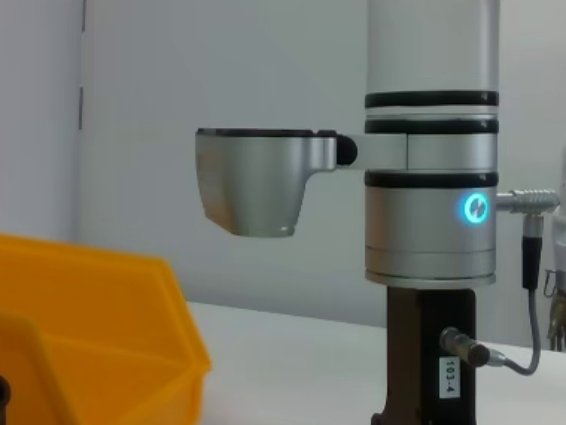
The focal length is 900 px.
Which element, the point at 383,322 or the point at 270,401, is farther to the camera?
the point at 383,322

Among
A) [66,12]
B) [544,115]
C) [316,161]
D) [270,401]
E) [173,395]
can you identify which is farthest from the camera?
[544,115]

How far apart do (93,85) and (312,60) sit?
0.228m

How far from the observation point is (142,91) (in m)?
0.910

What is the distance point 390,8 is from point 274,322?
500 millimetres

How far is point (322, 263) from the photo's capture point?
0.895 metres

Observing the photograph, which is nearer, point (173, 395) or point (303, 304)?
point (173, 395)

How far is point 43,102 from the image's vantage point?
836 millimetres

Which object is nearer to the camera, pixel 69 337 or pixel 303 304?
pixel 69 337

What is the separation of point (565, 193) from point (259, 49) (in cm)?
176.2

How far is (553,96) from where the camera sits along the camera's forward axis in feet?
8.626

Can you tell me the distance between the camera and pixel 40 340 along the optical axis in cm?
42.6

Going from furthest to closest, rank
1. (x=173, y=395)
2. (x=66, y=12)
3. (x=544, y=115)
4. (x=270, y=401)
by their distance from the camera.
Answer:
(x=544, y=115) → (x=66, y=12) → (x=270, y=401) → (x=173, y=395)

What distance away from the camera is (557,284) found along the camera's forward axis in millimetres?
2539

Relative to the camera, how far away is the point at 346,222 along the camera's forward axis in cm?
88.5

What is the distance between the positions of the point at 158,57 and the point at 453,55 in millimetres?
565

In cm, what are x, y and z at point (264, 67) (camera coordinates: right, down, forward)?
(-1.8, -14.1, 88.1)

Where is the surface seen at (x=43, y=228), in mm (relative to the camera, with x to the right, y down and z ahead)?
(-229, 16, 862)

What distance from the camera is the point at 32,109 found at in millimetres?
812

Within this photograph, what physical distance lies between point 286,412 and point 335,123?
328mm

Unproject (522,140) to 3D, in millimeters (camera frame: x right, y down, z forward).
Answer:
(693, -209, 2671)

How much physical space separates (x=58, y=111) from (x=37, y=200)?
93 mm

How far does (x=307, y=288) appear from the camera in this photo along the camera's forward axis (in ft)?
2.955
